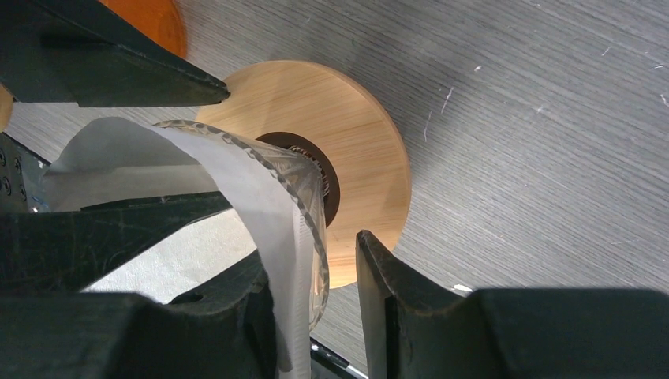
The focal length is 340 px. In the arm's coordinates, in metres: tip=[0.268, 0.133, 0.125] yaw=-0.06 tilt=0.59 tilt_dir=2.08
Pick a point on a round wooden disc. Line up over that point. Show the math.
Round wooden disc: pixel (296, 98)
Where the gripper would land: (338, 216)
Offset right in the picture ≈ -0.019 m
Offset up in the picture ≈ 0.056 m
Picture right, in the arm's axes = (cos(yaw), sin(yaw)) = (cos(-0.06), sin(-0.06)) = (0.998, -0.060)
Picture up, in the arm's axes = (-sin(yaw), cos(yaw)) = (0.060, 0.998)
Move = offset right × picture right + offset up × picture up = -0.019 × (0.998, -0.060) + 0.056 × (0.060, 0.998) = (-0.016, 0.057) m
Target = tip + move = (0.268, 0.133) + (-0.016, 0.057) = (0.252, 0.190) m
Distance to move = √((-0.016)² + 0.057²) = 0.059 m
Lined up already (within 0.02 m)? 0.059 ≥ 0.02, so no
